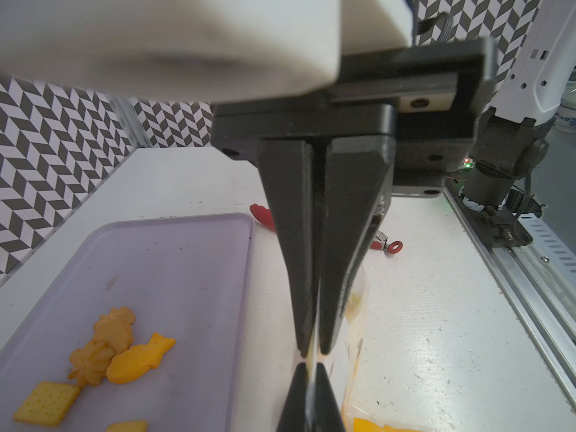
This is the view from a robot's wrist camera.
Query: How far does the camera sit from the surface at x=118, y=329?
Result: Close to 28.3 centimeters.
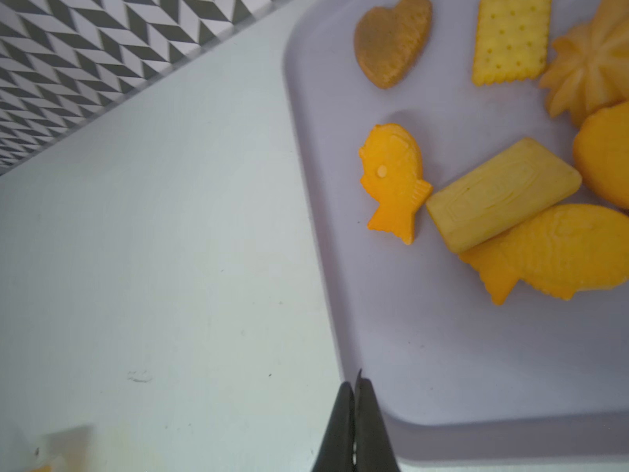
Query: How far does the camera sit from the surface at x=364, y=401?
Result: Close to 7.9 centimeters.
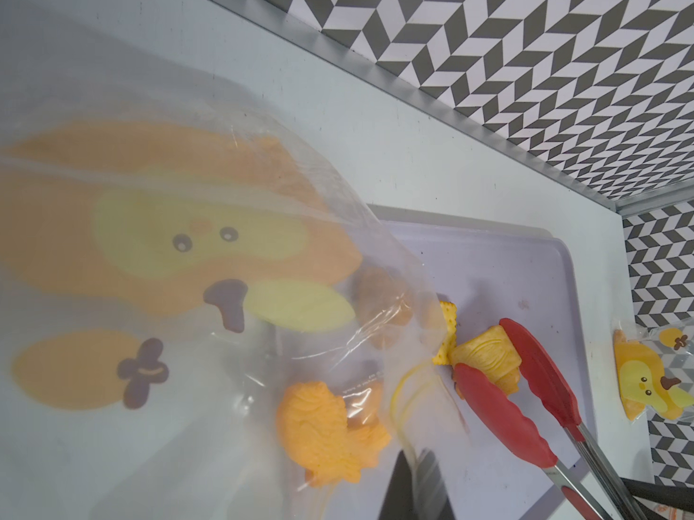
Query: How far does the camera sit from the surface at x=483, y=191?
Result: Close to 34.3 centimeters.
